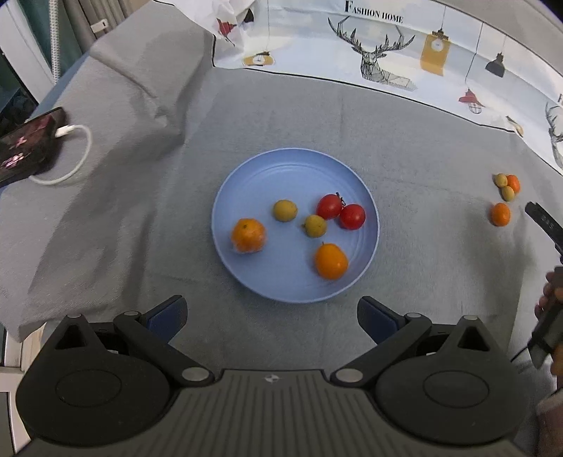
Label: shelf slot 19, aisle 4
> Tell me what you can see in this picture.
A blue plate holding small round orange, red and tan items sits on a grey cloth with a white printed border, with your black gripper at the bottom of the view.
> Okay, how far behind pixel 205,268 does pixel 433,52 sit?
9 cm
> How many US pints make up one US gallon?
Eight pints
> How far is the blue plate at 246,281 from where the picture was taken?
27 cm
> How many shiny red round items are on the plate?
Two
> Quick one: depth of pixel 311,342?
27 cm
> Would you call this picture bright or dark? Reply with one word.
Bright
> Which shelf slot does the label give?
Slot 19
